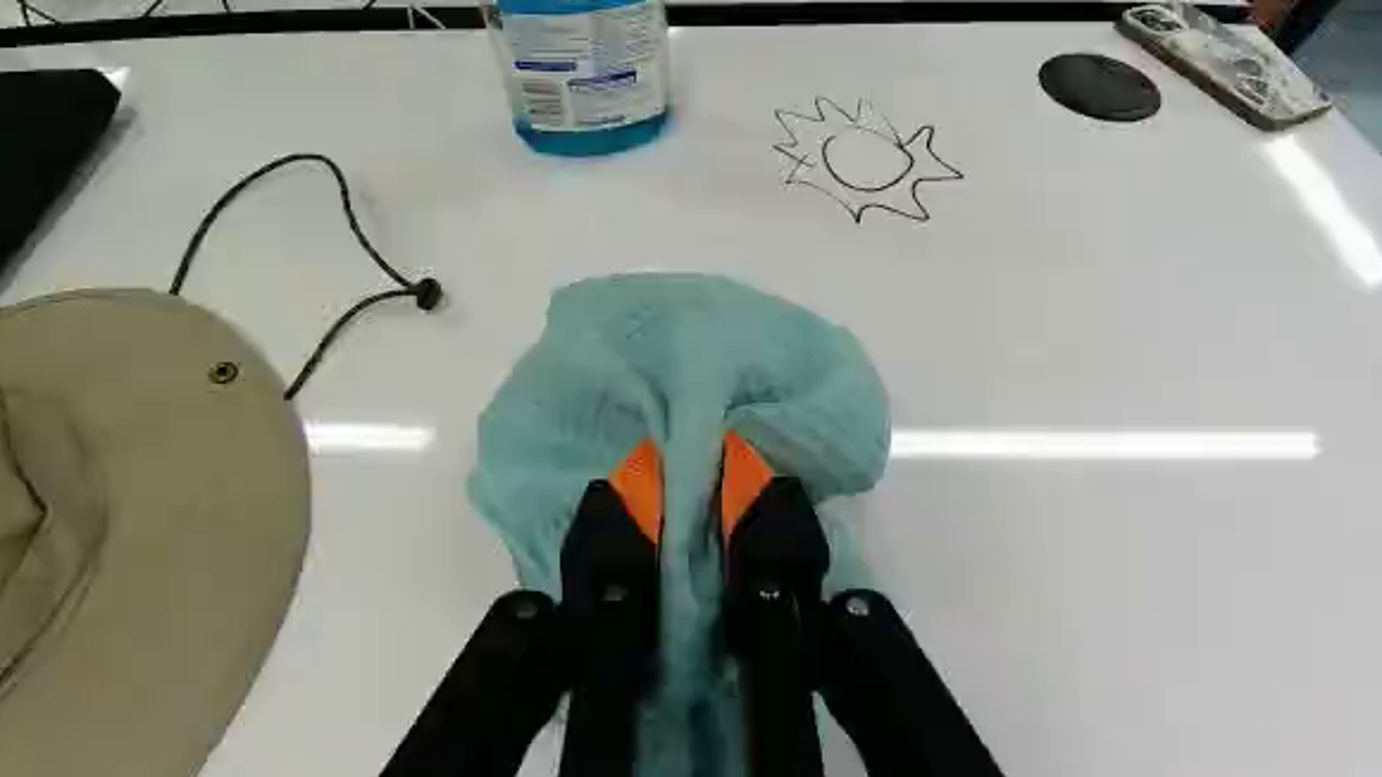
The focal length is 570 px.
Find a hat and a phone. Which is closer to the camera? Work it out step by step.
Hat: at (106, 473), depth ≈ 26.0 cm
Phone: at (1240, 70), depth ≈ 43.5 cm
Depths: 26.0 < 43.5
Closer: hat
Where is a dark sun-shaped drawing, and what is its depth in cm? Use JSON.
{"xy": [851, 158], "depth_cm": 39.7}
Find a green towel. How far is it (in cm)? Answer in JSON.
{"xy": [677, 361], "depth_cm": 17.2}
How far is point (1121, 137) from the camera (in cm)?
40.9
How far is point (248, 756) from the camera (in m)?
0.212
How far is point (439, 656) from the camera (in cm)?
23.1
